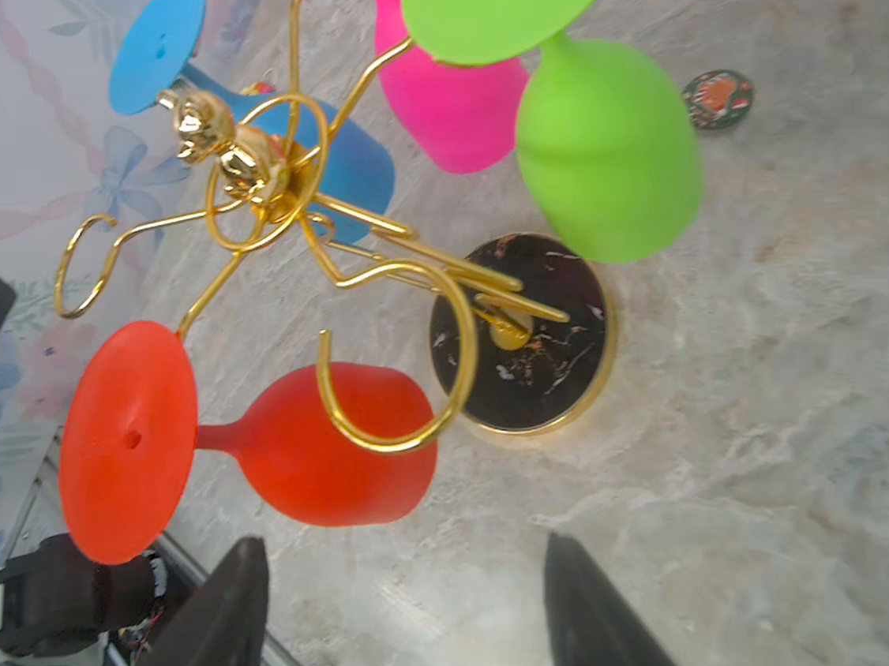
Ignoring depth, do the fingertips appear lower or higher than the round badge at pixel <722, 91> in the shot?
lower
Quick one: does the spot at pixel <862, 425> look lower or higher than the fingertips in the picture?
higher
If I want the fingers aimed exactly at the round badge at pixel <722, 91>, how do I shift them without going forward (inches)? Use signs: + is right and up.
[9.6, 0.6]
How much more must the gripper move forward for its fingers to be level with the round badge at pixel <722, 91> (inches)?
14.8
